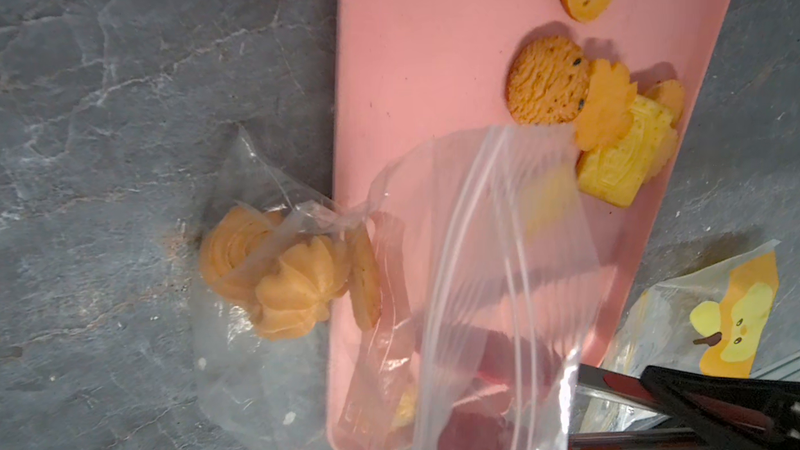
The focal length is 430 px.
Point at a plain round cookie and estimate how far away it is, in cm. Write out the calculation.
Pixel: (550, 72)
Endpoints: (507, 80), (588, 80)
Span in the image = 588 - 507 = 81 px
Real span: about 4.1 cm
Distance = focal length * real span / span in the image = 430 * 4.1 / 81 = 21.8 cm
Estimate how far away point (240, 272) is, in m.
0.164
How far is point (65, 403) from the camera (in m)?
0.178
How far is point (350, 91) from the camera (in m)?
0.174
